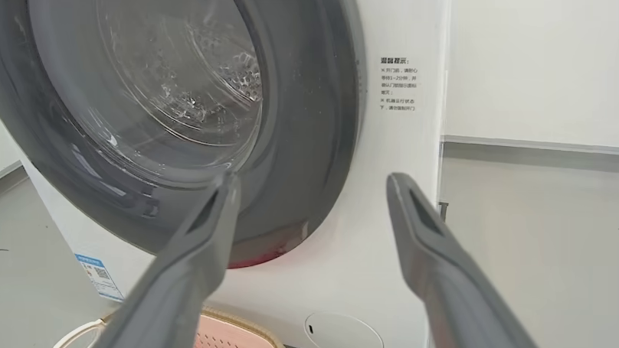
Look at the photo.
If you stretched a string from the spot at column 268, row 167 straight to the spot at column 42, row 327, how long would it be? 0.566 m
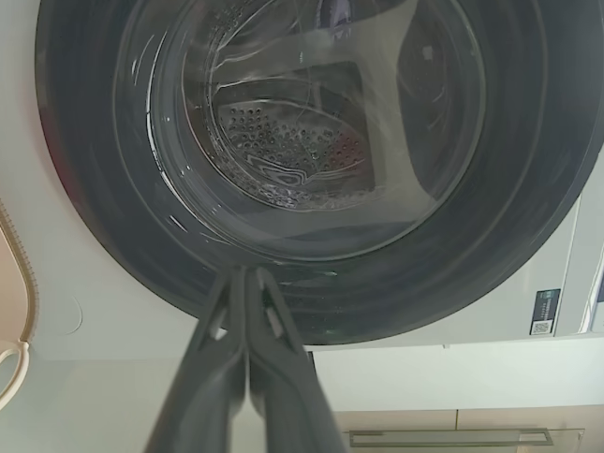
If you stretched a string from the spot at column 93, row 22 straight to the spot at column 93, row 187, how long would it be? 0.126 m
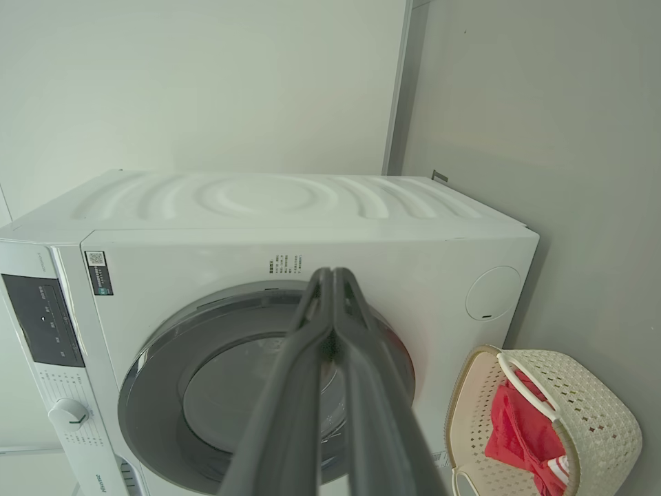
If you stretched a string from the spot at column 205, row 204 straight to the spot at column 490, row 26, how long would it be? 0.645 m
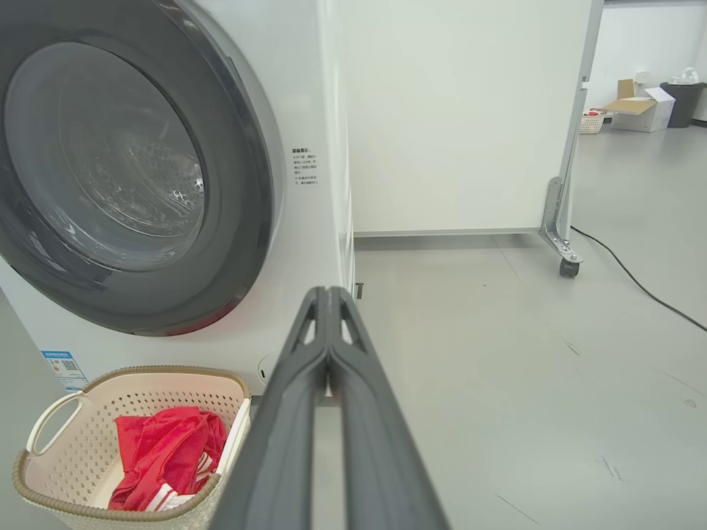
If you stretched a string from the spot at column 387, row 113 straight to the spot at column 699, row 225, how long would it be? 1.030 m
